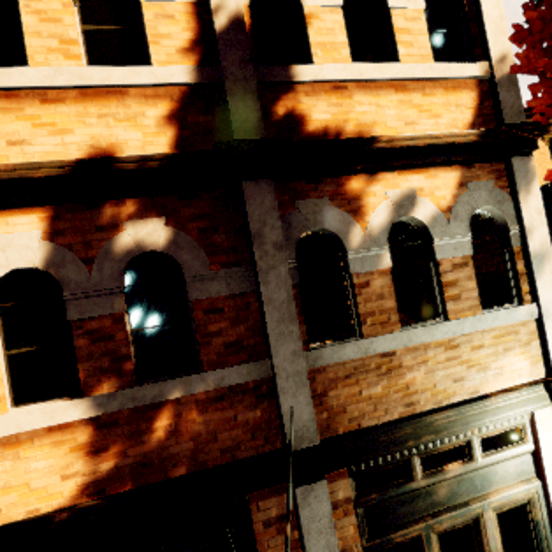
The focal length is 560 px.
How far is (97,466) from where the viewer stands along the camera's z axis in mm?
5138

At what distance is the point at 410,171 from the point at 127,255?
2.91m

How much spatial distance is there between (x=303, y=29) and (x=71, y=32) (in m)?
2.17

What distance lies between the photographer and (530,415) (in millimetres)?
5859

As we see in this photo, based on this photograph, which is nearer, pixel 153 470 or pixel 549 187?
pixel 153 470

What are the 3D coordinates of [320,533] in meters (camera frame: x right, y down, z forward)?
(0.44, 2.33, 5.13)

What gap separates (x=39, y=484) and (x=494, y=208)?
5.04 m

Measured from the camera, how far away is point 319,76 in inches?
223

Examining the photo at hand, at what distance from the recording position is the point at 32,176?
16.8 feet

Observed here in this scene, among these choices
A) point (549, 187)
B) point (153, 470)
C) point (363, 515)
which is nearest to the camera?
point (153, 470)

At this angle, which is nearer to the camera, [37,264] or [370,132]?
[37,264]

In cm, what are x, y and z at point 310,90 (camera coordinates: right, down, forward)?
(38, -188, 572)

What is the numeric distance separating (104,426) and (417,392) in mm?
2886

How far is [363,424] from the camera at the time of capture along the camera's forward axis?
17.9 feet

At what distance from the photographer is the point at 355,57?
6049 millimetres

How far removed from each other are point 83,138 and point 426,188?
10.8ft

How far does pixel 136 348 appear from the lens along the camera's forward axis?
546 centimetres

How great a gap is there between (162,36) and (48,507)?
4.21m

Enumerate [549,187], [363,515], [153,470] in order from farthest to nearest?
[549,187]
[363,515]
[153,470]

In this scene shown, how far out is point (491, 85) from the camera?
6079mm

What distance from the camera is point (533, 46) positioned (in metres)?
3.82

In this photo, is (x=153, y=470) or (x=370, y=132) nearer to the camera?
(x=153, y=470)

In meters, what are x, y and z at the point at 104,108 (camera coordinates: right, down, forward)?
(-1.45, -1.49, 5.36)
